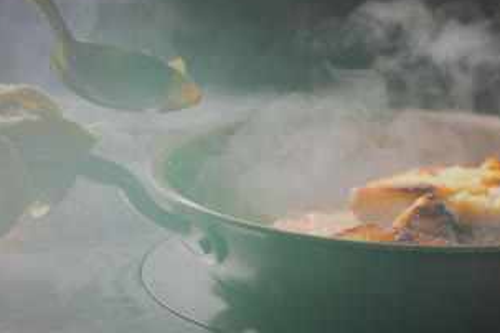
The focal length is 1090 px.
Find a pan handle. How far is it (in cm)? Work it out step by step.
Location: (132, 192)
Opposite edges: (83, 159), (188, 233)
Size in the image = sqrt((188 - 83)^2 + (233 - 159)^2) = 128 px
True size: about 6.4 cm
Distance = focal length * true size / size in the image = 1090 * 6.4 / 128 = 54.5 cm
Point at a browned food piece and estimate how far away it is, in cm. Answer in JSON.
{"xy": [456, 193], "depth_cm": 64.5}
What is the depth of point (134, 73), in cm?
60.4
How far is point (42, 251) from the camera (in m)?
0.632
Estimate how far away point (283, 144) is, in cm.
73.9
